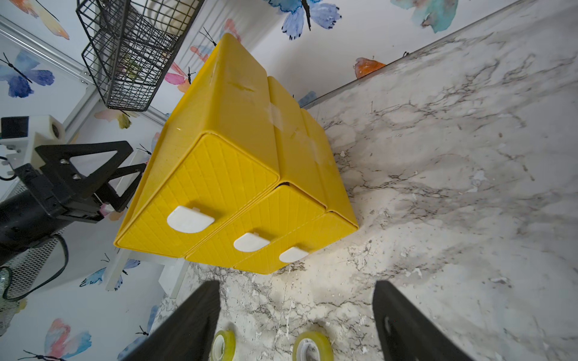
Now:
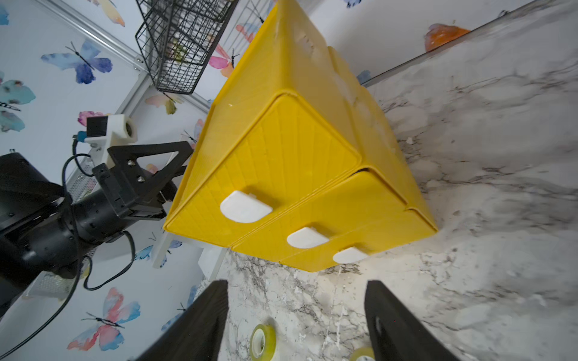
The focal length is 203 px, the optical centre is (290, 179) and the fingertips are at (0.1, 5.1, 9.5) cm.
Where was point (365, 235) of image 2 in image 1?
[302, 235]
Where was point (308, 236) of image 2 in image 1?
[252, 240]
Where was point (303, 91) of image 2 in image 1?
[225, 130]
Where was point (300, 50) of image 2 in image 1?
[231, 91]
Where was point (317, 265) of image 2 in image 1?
[270, 267]
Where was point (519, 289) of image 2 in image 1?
[407, 266]
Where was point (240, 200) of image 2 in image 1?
[185, 214]
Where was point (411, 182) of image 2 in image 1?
[341, 189]
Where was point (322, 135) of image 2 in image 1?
[244, 160]
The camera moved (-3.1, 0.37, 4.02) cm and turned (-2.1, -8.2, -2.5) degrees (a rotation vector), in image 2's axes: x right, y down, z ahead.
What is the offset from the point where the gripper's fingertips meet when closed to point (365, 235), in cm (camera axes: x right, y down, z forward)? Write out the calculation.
Same point in image 1: (302, 235)
Lens distortion: small
Corrected for the turn = (302, 235) rotated by (2.1, 8.2, 2.5) degrees = (329, 229)
Shift in x = 329 - 365 = -36 px
Pixels from centre = 329 - 290 = 39 px
Depth = (focal length * move right - pixels from centre * move ahead) / shift = (203 * (-3.1) - 39 * 4.02) / (-36) = (-629.3 - 156.78) / (-36) = -786.08 / (-36) = 21.8 cm
Right of the camera: about 8.1 cm
Down from the camera: about 5.6 cm
From the fingertips = (right, down, depth) - fingertips = (8.1, 5.6, 21.8) - (0.1, 5.1, 9.5) = (8.0, 0.5, 12.3) cm
Between the fingers? no
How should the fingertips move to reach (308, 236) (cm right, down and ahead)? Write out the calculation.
Same point in image 1: (252, 240)
Lens distortion: small
Corrected for the turn = (252, 240) rotated by (2.1, 8.2, 2.5) degrees = (279, 230)
Shift in x = 279 - 308 = -29 px
Pixels from centre = 279 - 290 = -11 px
Depth = (focal length * move right - pixels from centre * move ahead) / shift = (203 * (-3.1) - (-11) * 4.02) / (-29) = (-629.3 - (-44.22)) / (-29) = -585.08 / (-29) = 20.2 cm
Right of the camera: about 1.8 cm
Down from the camera: about 5.3 cm
From the fingertips = (right, down, depth) - fingertips = (1.8, 5.3, 20.2) - (0.1, 5.1, 9.5) = (1.7, 0.2, 10.7) cm
Between the fingers? no
